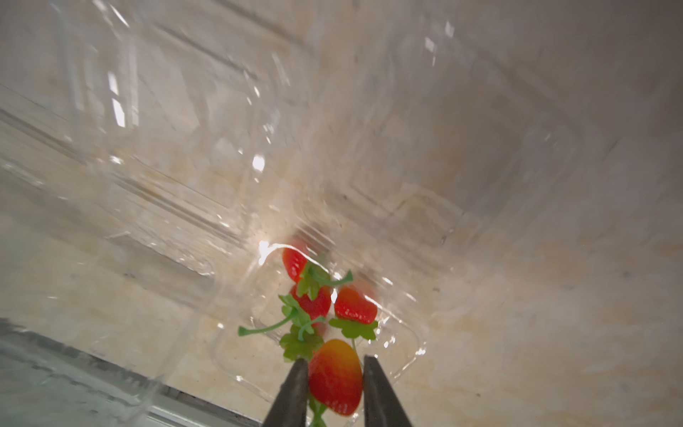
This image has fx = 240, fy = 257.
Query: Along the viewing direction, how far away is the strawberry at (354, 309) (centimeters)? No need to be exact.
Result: 14 centimeters
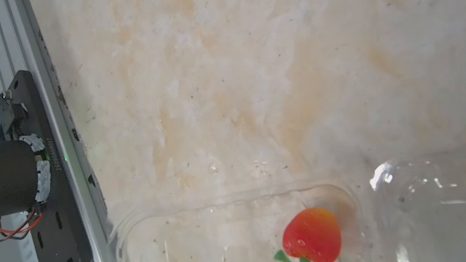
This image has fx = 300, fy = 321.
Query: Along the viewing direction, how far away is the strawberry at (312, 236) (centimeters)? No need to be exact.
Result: 13 centimeters
